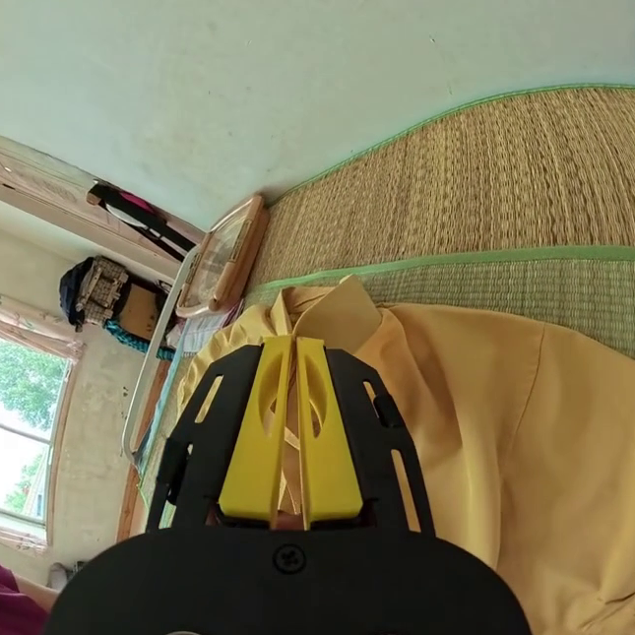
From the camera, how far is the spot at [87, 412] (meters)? 2.345m.
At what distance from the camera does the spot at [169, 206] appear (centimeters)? 92.8cm.
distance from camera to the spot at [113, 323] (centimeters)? 194.3cm.
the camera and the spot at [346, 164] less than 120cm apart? Yes.
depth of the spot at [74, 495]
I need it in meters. 2.116m.
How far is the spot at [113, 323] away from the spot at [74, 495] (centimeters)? 252.9cm.
